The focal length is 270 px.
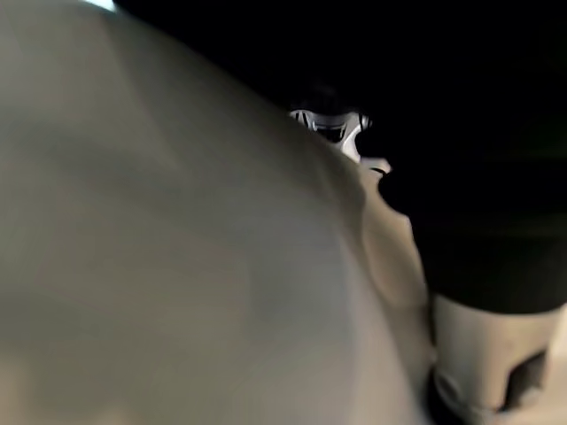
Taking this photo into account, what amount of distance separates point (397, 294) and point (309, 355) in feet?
0.140

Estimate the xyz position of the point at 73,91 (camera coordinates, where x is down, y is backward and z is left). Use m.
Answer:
(-0.043, -0.089, 0.073)

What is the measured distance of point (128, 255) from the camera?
2.82 inches

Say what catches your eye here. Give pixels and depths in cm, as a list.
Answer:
- white duvet (178, 266): 7.5 cm

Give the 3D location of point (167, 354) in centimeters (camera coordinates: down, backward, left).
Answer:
(3.3, -6.6, 3.0)

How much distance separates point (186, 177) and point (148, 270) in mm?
31

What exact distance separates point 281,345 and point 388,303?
4.5 cm

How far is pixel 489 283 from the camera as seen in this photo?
9.6cm

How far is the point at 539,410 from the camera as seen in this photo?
120 mm

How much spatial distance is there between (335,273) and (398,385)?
5.9 cm

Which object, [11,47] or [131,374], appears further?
[11,47]

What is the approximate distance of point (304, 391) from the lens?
10.2cm

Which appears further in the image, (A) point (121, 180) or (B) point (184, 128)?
(B) point (184, 128)

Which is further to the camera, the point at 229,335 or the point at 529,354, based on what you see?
the point at 529,354

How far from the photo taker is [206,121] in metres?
0.129

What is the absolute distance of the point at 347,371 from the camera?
112mm

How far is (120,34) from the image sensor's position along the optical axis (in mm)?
119

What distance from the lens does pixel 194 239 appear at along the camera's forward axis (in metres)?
0.080
